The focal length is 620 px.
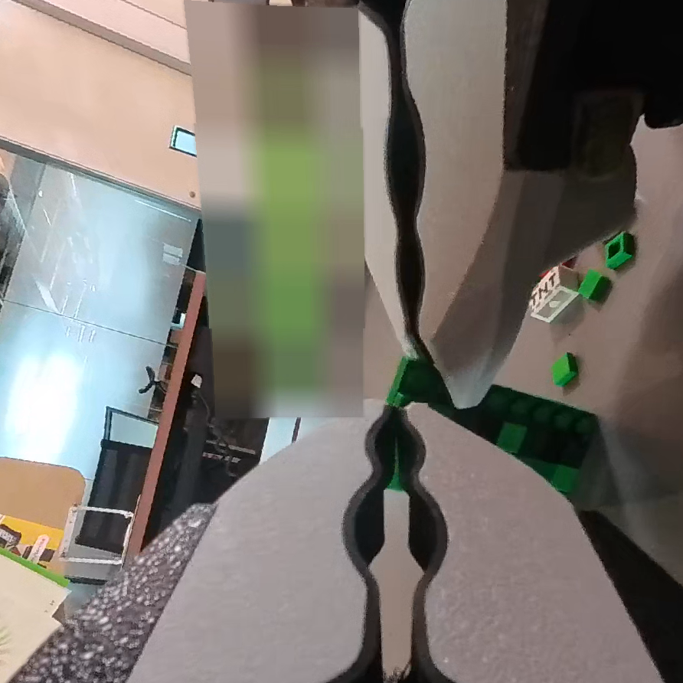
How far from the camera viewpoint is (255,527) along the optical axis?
0.09 m

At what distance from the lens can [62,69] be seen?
4425mm

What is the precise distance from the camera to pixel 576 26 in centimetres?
10.9

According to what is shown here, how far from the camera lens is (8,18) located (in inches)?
173.47

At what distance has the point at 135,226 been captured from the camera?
429.7 cm

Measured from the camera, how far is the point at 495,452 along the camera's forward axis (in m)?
0.11

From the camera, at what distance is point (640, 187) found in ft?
0.61
